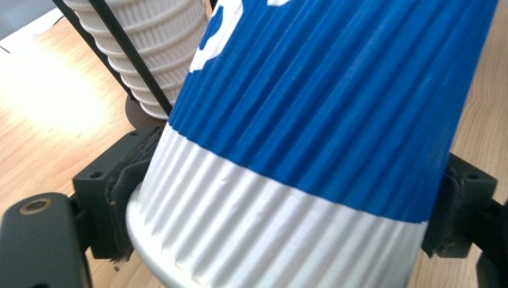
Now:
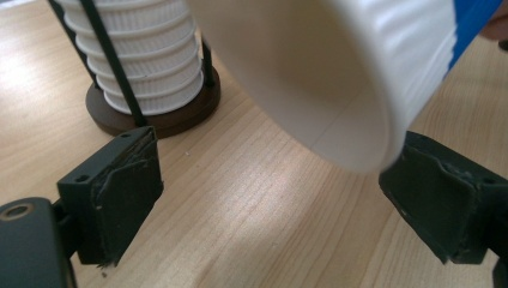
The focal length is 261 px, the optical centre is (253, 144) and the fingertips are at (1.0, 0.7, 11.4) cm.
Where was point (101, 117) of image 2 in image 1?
[142, 126]
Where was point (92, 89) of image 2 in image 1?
[129, 101]
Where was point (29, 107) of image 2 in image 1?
[81, 126]
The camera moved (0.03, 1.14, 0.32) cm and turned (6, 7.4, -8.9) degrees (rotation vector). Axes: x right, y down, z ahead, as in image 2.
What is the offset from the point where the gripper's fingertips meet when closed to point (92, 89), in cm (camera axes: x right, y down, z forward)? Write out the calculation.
Same point in image 1: (129, 101)
Lens distortion: small
Without the rotation = (129, 101) rotated by (-6, -7.4, 8.9) degrees = (94, 104)
Disparity in y = 104 - 89 = 15 px
Pixels from centre = 104 - 144 = -40 px
Depth = (focal length × move down - pixels from centre × move ahead) / disparity = (261 × 1.14 - (-40) × 0.32) / 15 = (297.54 - (-12.8)) / 15 = 310.34 / 15 = 20.7 cm
Right of the camera = (x - centre x) × depth / focal length = (92 - 253) × 20.7 / 261 = -12.8 cm
Down from the camera = (y - centre y) × depth / focal length = (89 - 144) × 20.7 / 261 = -4.4 cm
Offset = (right, down, depth) - fingertips = (-12.8, -4.4, 20.7) - (1.0, 0.7, 11.4) = (-13.8, -5.1, 9.3) cm
Between the fingers? no
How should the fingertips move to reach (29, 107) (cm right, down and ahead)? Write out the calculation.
Same point in image 1: (81, 126)
Lens distortion: small
Without the rotation = (81, 126) rotated by (-6, -7.4, 8.9) degrees = (33, 121)
Disparity in y = 121 - 107 = 14 px
Pixels from centre = 121 - 144 = -23 px
Depth = (focal length × move down - pixels from centre × move ahead) / disparity = (261 × 1.14 - (-23) × 0.32) / 14 = (297.54 - (-7.36)) / 14 = 304.9 / 14 = 21.8 cm
Right of the camera ≈ -19.0 cm
Down from the camera ≈ -3.1 cm
Offset = (right, down, depth) - fingertips = (-19.0, -3.1, 21.8) - (1.0, 0.7, 11.4) = (-20.0, -3.8, 10.4) cm
Between the fingers? no
